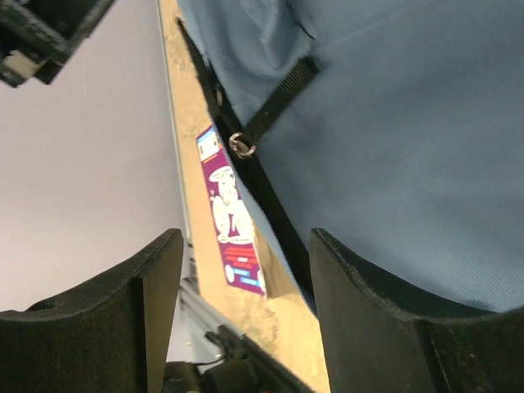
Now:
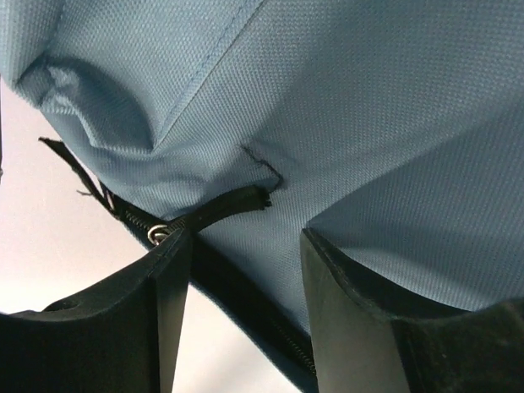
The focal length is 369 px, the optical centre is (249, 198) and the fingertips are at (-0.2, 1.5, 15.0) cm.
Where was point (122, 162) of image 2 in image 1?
[242, 70]
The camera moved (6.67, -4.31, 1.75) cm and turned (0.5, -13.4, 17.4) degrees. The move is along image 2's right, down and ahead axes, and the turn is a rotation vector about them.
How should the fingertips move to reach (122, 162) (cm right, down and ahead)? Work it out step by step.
Same point in image 1: (242, 70)
Lens distortion: small
With the camera's turn undone = (242, 70) rotated by (-0.5, 13.4, -17.4) degrees = (290, 67)
Parallax in x = 290 - 122 = 168 px
Pixels from centre = 290 - 249 = 41 px
Depth = (focal length * move right - pixels from centre * move ahead) / parallax = (369 * 6.67 - 41 * 1.75) / 168 = (2461.23 - 71.75) / 168 = 2389.48 / 168 = 14.2 cm
Right of the camera = (x - centre x) * depth / focal length = (122 - 249) * 14.2 / 369 = -4.9 cm
Down from the camera = (y - centre y) * depth / focal length = (162 - 198) * 14.2 / 369 = -1.4 cm
Offset = (right, down, depth) - fingertips = (-4.9, -1.4, 14.2) - (-0.2, 1.5, 15.0) = (-4.7, -2.9, -0.8) cm
Is that point where the fingertips would close? no
